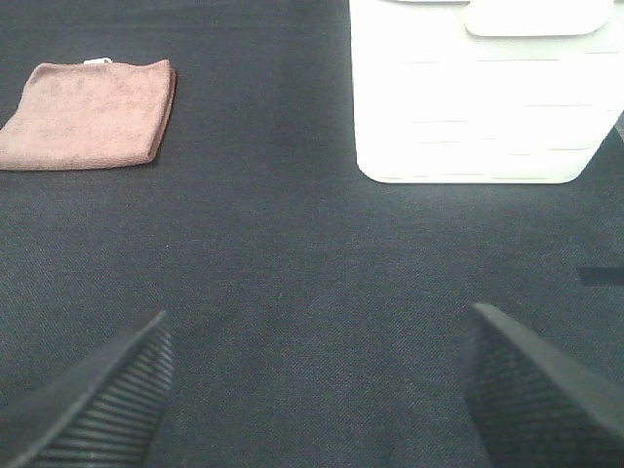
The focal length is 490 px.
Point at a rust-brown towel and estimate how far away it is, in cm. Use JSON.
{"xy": [96, 116], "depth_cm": 54.5}
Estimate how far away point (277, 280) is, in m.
0.42
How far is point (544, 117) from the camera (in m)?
0.40
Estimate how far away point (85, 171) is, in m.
0.50
